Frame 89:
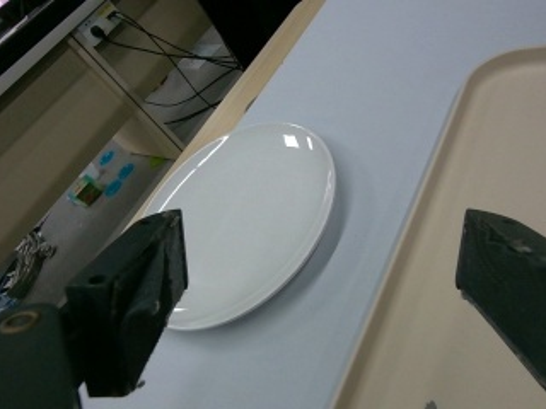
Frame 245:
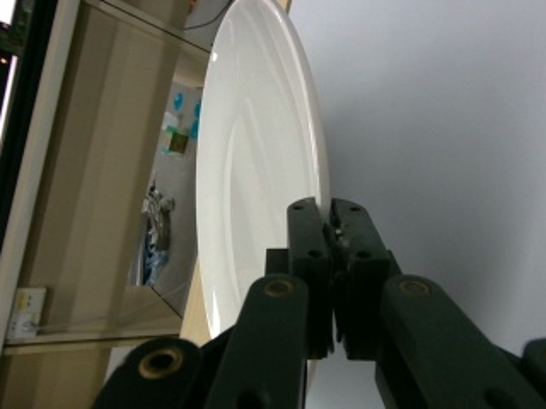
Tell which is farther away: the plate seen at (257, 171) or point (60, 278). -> Point (60, 278)
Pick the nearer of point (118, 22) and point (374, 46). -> Point (374, 46)
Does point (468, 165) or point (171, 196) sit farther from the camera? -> Point (171, 196)
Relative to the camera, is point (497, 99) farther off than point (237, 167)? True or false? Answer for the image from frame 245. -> False
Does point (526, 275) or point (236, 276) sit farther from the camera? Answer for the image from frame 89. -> Point (236, 276)
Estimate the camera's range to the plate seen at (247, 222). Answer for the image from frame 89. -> 308 millimetres
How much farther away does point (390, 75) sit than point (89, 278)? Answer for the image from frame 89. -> 267 millimetres
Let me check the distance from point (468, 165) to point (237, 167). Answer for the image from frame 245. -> 127 millimetres
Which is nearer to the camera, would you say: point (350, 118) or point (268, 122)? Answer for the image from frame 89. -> Point (350, 118)
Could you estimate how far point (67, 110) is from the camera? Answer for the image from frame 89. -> 1416 millimetres
